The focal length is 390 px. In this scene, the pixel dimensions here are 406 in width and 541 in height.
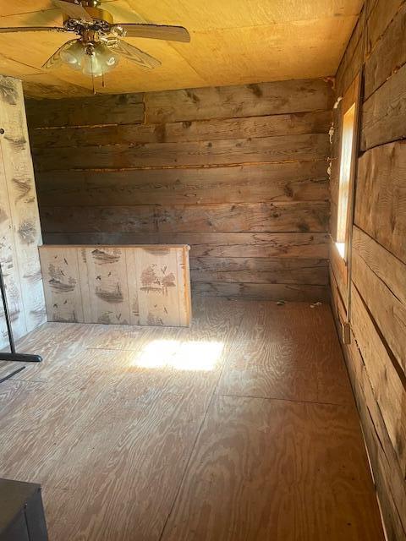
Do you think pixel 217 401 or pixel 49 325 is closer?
pixel 217 401

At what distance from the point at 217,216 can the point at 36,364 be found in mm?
2242

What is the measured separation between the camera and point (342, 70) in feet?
9.96

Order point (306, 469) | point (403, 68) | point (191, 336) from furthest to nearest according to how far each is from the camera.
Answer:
point (191, 336), point (306, 469), point (403, 68)

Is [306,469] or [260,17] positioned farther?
[260,17]

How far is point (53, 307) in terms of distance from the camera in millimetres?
3746

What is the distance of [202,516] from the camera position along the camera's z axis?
5.10ft

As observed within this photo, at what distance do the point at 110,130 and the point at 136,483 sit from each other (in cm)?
353

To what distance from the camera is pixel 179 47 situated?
2.65 meters

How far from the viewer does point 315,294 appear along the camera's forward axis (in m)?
4.08

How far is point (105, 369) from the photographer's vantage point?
2.77 metres

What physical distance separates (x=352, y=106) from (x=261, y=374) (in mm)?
1775

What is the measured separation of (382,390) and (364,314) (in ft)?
1.39

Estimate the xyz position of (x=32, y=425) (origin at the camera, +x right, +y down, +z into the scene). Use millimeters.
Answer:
(-933, 849, 2152)

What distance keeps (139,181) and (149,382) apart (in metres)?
2.41

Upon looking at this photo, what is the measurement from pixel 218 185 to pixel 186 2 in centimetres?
219

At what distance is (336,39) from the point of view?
2549 millimetres

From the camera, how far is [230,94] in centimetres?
384

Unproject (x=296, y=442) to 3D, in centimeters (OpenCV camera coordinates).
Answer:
(46, 85, 194)

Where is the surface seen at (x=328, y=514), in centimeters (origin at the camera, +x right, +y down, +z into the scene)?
(49, 95, 154)

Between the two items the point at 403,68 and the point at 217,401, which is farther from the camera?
the point at 217,401

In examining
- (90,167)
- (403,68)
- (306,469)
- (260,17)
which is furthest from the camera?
(90,167)

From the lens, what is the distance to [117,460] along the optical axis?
6.14 feet
